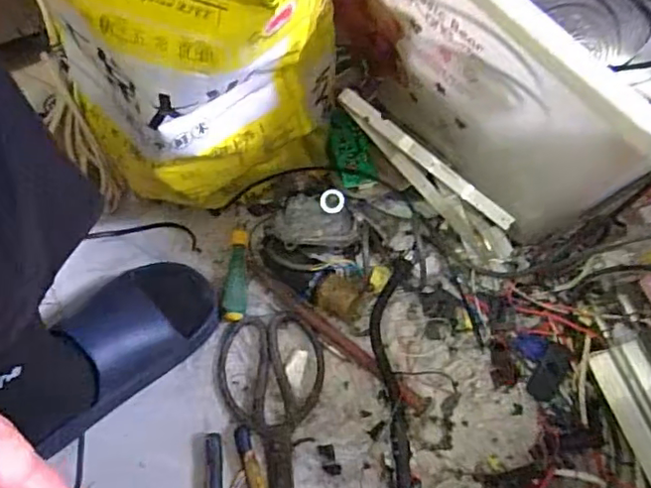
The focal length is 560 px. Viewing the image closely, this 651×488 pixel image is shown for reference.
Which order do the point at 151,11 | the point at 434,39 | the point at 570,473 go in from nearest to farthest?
the point at 151,11, the point at 434,39, the point at 570,473

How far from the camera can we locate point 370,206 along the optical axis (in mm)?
612

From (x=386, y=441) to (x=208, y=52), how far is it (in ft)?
1.36

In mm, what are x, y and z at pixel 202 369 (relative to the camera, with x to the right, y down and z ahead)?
(-132, 135, 605)

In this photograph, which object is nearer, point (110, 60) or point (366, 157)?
point (110, 60)

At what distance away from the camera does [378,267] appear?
630mm

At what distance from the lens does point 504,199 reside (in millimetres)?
583

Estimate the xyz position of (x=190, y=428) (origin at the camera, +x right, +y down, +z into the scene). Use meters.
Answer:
(-0.142, 0.194, 0.588)

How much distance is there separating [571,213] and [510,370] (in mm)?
179

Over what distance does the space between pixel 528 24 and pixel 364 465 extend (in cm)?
43.2

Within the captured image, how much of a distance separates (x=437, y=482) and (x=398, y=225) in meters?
0.27

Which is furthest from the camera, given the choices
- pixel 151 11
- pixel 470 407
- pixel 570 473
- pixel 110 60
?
pixel 470 407

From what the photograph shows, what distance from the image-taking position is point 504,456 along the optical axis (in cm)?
56.9

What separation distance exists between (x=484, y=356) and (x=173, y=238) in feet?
1.23

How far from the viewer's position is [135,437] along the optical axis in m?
0.58

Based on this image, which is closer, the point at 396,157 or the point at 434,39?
the point at 434,39

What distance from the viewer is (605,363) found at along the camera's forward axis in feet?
1.88

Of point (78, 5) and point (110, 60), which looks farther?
point (110, 60)

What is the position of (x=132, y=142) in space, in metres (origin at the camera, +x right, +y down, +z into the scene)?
(-0.168, -0.088, 0.487)

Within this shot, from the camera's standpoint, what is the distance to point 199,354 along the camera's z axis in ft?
1.99

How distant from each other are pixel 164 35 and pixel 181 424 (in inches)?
15.75

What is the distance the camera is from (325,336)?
23.95 inches

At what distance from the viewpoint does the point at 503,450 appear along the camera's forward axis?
57.2cm
